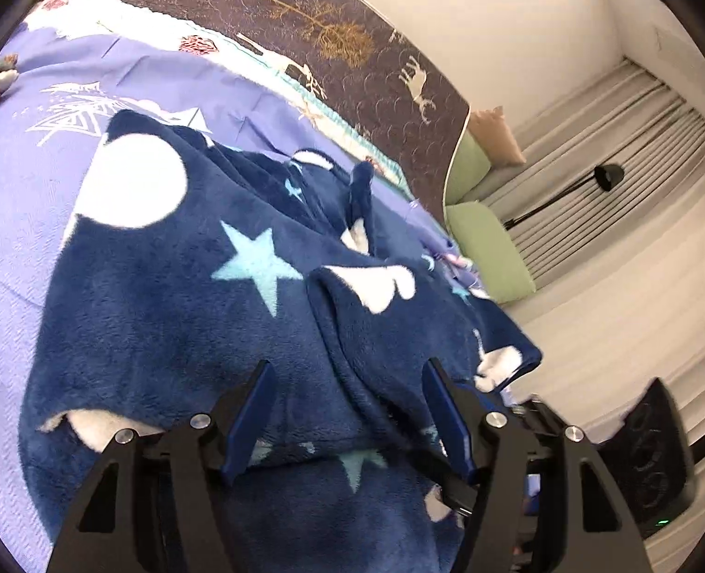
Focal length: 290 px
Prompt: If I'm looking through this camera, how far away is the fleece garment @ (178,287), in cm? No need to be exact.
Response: 10 cm

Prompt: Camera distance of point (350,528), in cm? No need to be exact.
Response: 10 cm

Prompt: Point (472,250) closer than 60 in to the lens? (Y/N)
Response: Y

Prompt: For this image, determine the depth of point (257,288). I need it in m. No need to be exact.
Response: 0.13 m

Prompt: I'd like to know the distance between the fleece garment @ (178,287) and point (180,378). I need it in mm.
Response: 38 mm

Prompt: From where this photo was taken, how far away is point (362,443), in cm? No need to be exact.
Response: 13 cm

